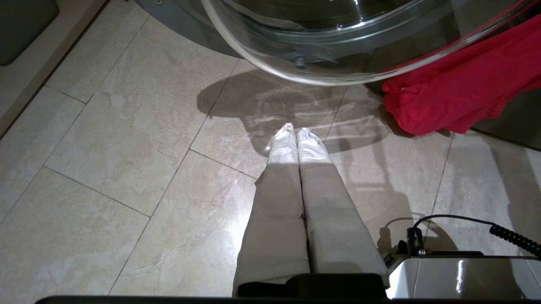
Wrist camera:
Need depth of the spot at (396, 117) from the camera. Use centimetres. ~71.6cm
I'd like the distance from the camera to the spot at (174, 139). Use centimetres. ~76.8cm
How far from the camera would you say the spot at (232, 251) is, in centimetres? ~69.0cm
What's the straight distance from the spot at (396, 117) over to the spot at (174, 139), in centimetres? ~60.0cm
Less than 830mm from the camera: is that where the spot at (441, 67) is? yep
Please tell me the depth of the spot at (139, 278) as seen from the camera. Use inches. ~26.3in
